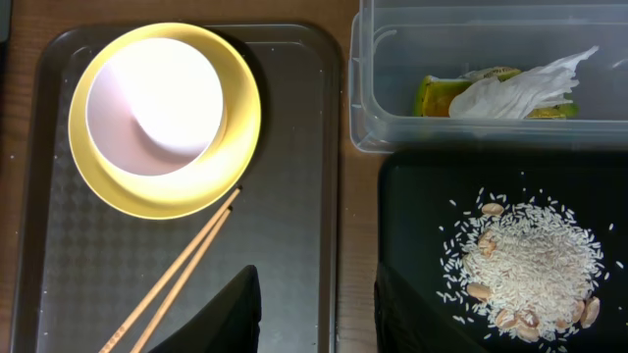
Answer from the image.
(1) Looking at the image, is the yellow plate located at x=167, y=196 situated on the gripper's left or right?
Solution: left
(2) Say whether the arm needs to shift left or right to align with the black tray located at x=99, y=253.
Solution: left
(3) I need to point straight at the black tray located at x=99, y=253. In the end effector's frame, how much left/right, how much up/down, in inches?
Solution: 8.2 inches to the left; 5.0 inches down
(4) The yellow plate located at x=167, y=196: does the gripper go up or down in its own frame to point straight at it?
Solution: down
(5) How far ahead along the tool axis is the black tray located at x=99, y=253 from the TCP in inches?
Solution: about 6.9 inches
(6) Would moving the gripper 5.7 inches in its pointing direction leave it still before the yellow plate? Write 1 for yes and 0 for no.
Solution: 1
